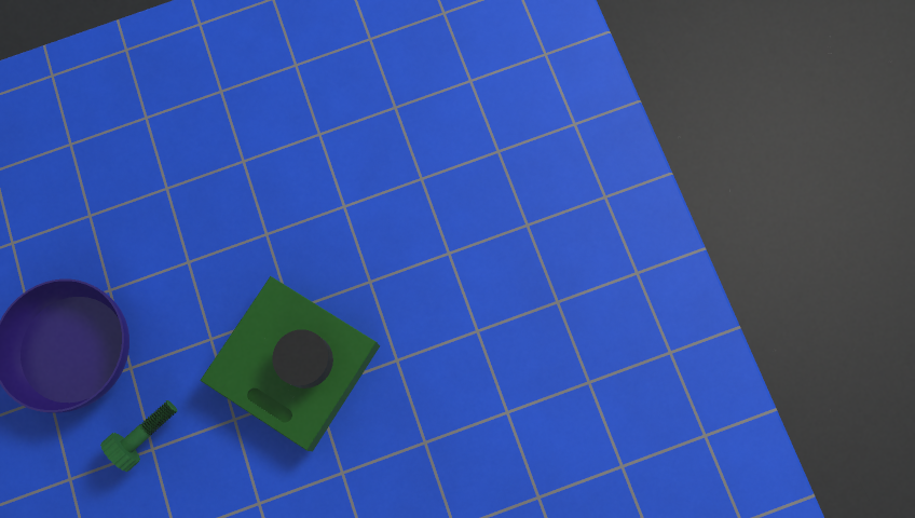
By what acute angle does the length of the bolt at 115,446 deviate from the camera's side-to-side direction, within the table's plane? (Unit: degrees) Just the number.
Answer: 43
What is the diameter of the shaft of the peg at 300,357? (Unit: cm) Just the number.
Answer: 3.3
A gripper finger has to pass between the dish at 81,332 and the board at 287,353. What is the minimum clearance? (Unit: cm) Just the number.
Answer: 5.0
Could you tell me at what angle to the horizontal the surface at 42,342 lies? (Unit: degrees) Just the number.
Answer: 0
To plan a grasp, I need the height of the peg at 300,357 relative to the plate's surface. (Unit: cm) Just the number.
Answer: 1.6
